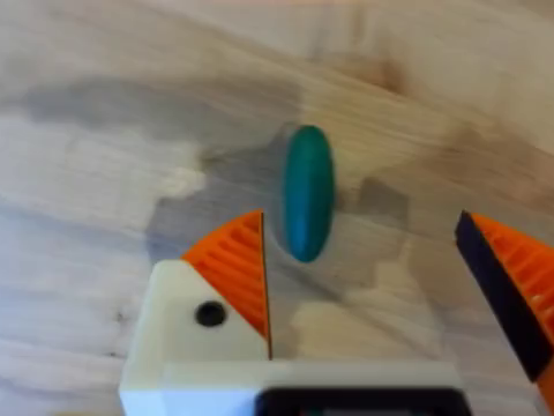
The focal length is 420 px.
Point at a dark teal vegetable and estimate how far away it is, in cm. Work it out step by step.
Location: (309, 169)
Endpoints: (309, 126), (309, 260)
Size in the image = 260 - 126 = 134 px
Real size ≈ 8.7 cm
Depth = focal length * real size / size in the image = 420 * 8.7 / 134 = 27.3 cm
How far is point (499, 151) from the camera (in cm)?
32.4
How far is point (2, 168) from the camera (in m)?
0.248
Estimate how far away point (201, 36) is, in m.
0.262
